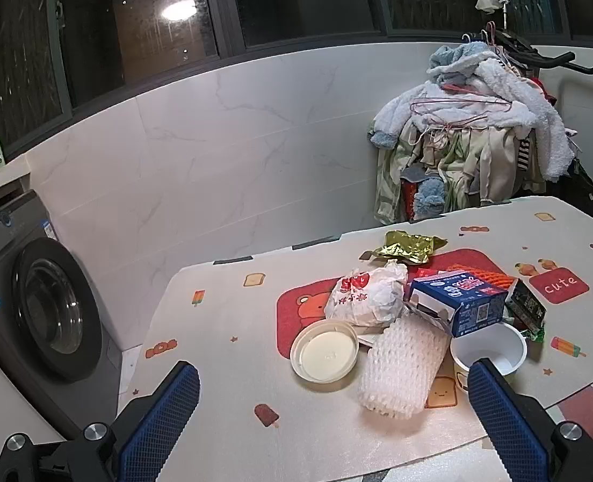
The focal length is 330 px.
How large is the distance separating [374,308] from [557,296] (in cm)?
29.5

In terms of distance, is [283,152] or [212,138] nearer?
[212,138]

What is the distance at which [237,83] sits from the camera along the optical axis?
3.721ft

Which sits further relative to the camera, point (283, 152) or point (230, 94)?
point (283, 152)

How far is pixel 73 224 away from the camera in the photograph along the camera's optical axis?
1.108 m

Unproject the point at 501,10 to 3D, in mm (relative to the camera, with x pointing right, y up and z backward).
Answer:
(1085, 1338, -1246)

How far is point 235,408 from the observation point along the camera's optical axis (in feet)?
1.224

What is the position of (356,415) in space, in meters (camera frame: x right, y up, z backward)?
(0.064, -0.194, -0.327)

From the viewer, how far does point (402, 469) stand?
0.829ft

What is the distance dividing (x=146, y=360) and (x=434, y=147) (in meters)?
1.072

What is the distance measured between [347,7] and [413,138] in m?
0.786

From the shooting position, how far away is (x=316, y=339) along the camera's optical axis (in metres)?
0.434

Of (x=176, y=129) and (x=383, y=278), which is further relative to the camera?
(x=176, y=129)

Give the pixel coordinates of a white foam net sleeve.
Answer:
(399, 372)

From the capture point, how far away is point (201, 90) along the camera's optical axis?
1105 millimetres

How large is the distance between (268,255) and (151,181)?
70.2 centimetres

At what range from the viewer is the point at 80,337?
951 millimetres

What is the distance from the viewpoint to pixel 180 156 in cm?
116.8
